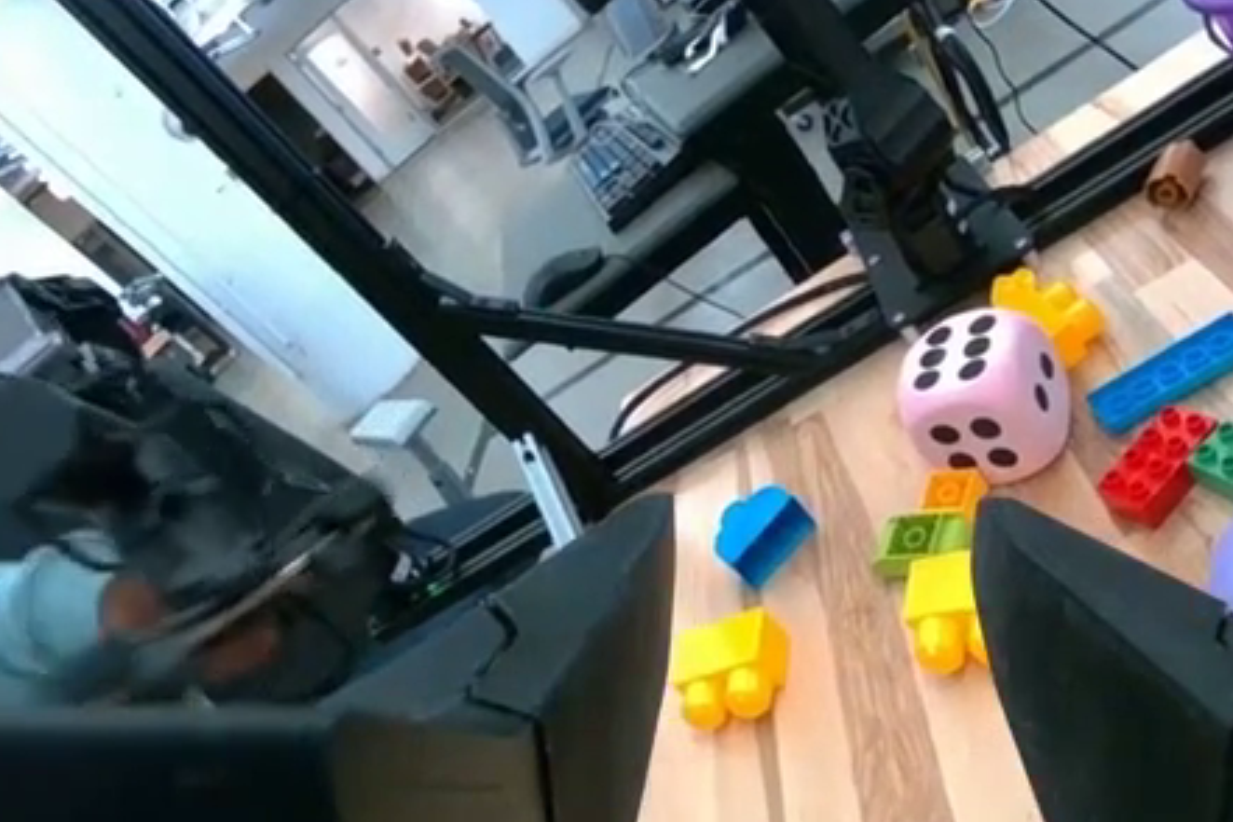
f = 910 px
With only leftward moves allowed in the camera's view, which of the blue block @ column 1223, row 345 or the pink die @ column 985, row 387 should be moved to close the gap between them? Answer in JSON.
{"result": "the blue block"}

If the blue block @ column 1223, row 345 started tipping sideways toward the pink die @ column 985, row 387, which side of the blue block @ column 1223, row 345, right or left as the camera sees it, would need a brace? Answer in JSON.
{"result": "left"}

